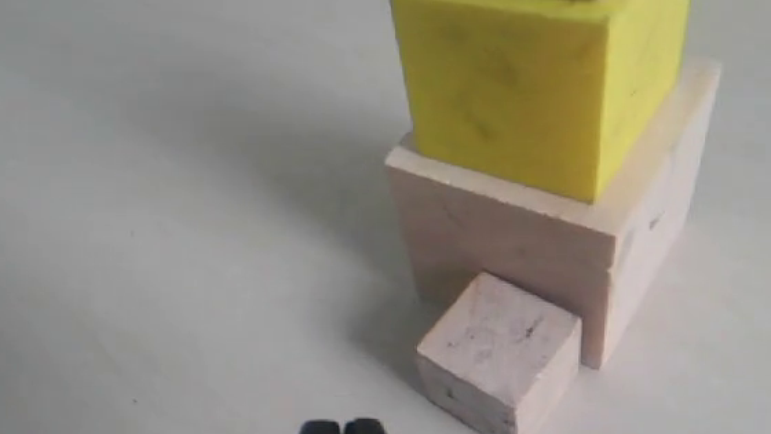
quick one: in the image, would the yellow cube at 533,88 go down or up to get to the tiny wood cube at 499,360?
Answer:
down
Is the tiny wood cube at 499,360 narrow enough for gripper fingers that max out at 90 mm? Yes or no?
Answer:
yes
